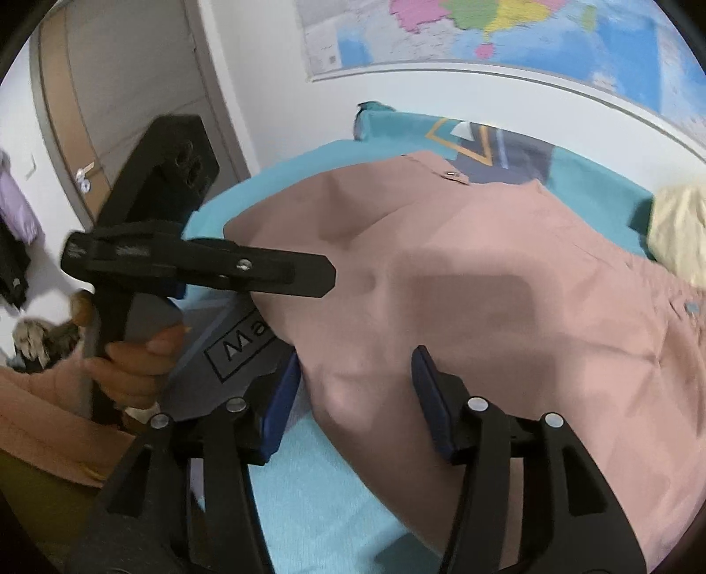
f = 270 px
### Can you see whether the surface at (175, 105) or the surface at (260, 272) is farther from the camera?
The surface at (175, 105)

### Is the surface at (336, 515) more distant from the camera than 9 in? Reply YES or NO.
NO

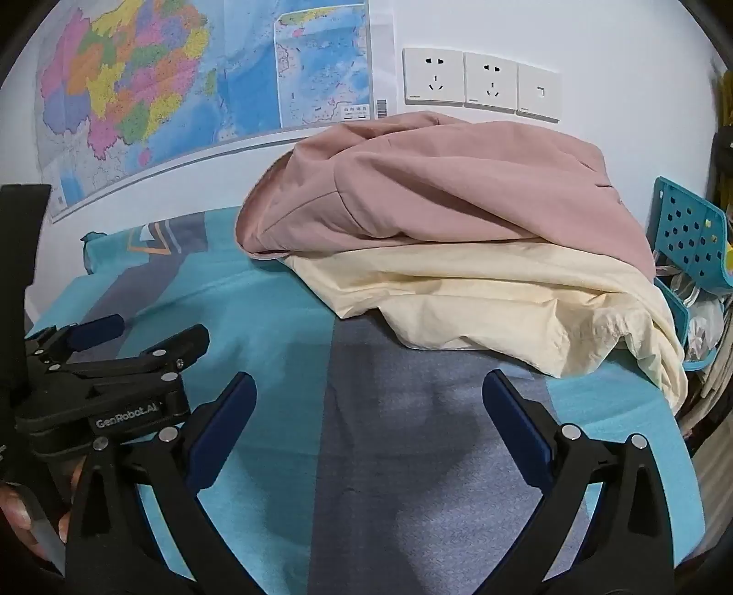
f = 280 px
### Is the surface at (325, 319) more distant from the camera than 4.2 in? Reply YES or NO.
YES

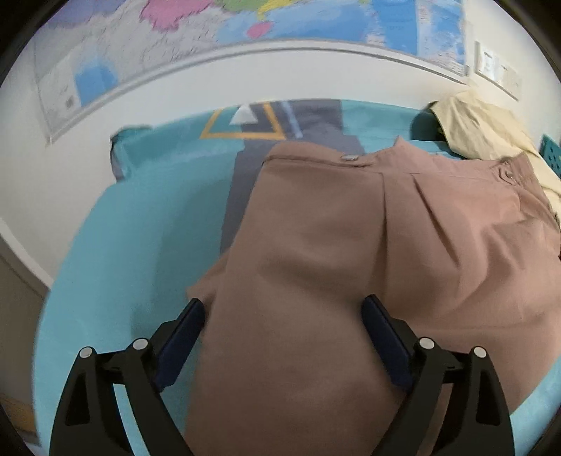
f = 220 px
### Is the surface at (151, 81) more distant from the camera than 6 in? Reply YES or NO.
YES

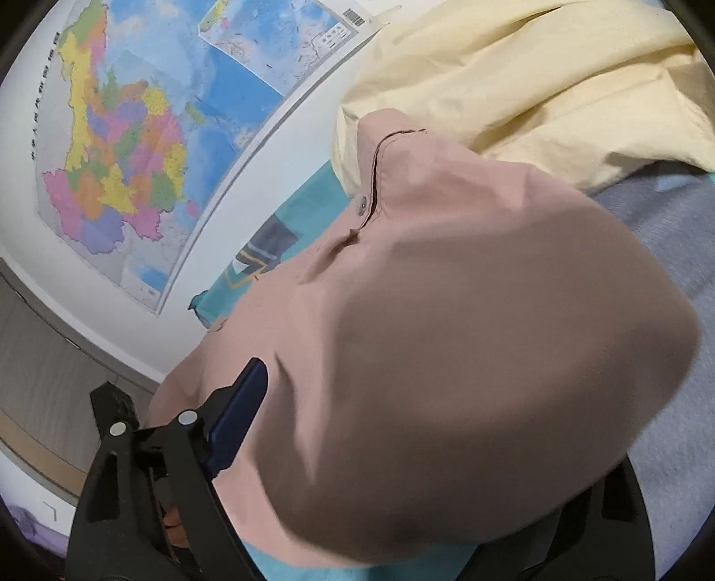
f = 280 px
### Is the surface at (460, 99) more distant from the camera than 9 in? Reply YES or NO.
NO

